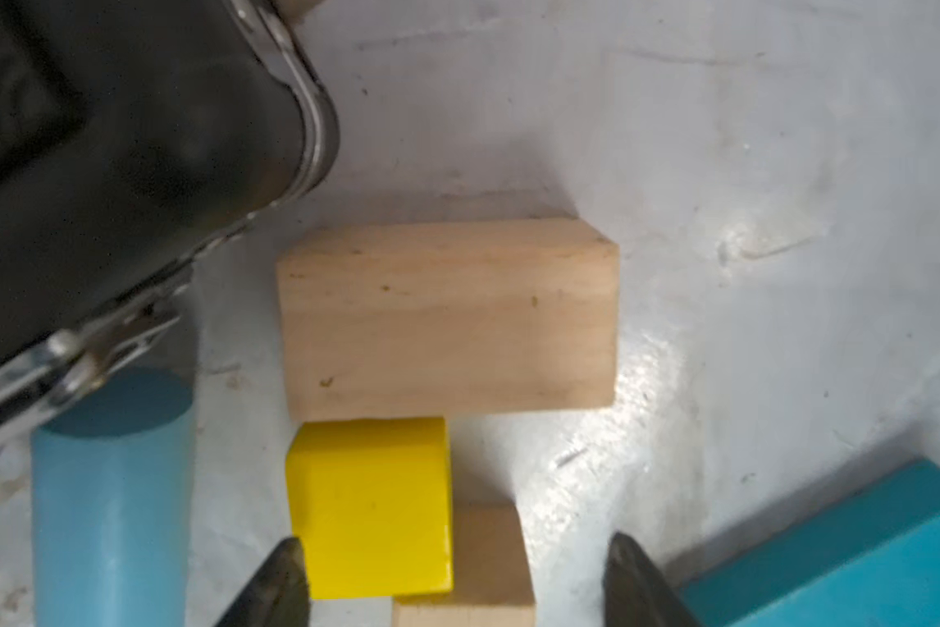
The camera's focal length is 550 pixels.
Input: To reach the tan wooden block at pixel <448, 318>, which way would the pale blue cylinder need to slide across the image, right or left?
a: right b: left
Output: a
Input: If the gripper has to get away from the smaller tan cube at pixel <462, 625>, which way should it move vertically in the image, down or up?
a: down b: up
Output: b
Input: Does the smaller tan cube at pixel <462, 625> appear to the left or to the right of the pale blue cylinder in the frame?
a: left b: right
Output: b
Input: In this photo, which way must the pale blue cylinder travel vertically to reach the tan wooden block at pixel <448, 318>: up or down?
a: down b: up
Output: b
